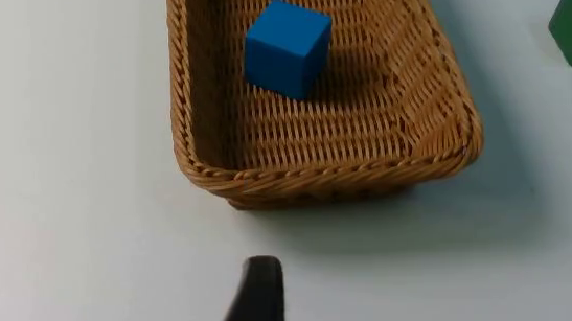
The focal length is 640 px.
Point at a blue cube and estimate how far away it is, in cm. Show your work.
Location: (288, 47)
Opposite edges: (273, 90), (299, 7)
Apparent size = √((299 - 273)² + (90 - 7)²) = 87 px
Actual size ≈ 6.8 cm
Depth = focal length · actual size / apparent size = 640 · 6.8 / 87 = 50.0 cm
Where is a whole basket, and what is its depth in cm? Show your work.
Location: (428, 125)
Opposite edges: (171, 65), (449, 45)
Apparent size = √((449 - 171)² + (65 - 45)²) = 279 px
Actual size ≈ 20.1 cm
Depth = focal length · actual size / apparent size = 640 · 20.1 / 279 = 46.1 cm
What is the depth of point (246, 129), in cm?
49.4
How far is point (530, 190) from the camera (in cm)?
46.5
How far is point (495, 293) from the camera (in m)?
0.417
